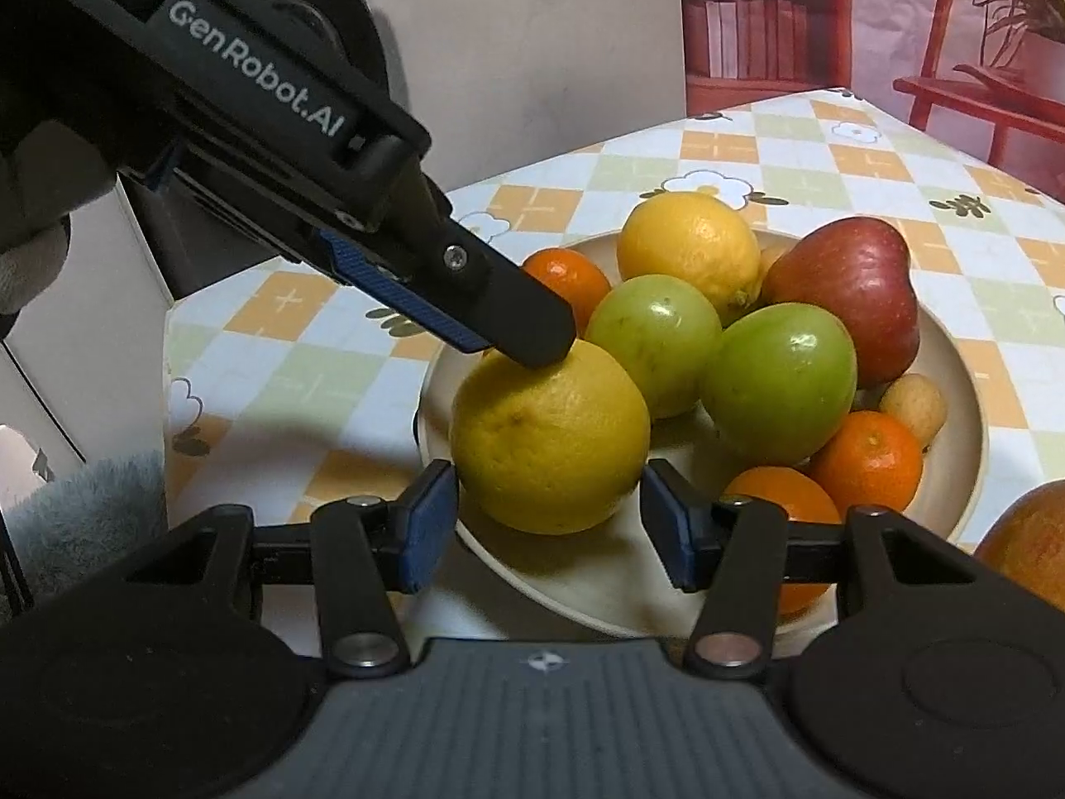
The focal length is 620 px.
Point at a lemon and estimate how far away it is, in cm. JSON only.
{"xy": [551, 448], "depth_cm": 12.6}
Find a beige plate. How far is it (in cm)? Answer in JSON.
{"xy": [601, 576], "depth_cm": 16.5}
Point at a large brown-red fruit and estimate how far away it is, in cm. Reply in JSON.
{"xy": [849, 270], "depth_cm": 18.2}
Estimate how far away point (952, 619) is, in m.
0.052
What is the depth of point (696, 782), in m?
0.038
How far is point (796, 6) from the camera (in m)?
0.621
